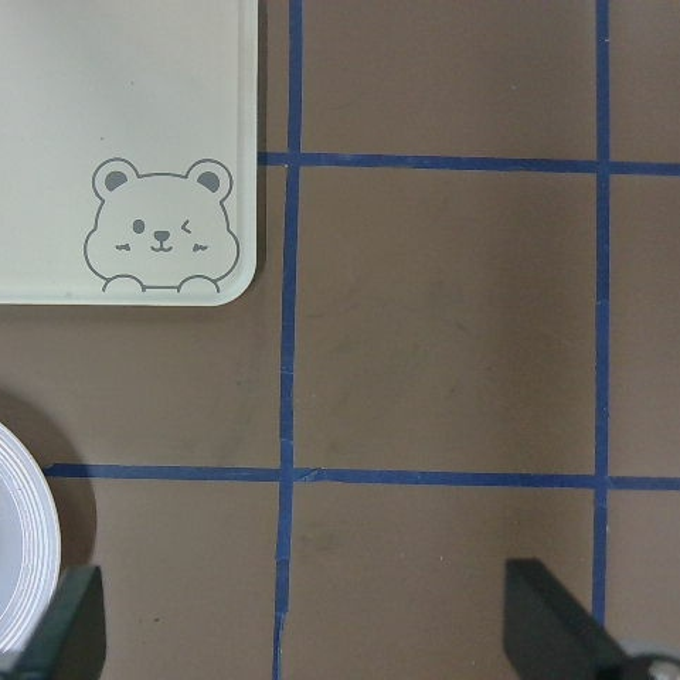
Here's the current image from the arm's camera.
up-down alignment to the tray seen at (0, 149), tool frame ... Up by 16.4 cm.
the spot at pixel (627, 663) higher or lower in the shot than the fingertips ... Lower.
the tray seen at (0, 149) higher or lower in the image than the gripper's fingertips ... Higher.
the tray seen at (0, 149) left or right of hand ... Left.
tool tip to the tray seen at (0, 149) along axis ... 35.9 cm.
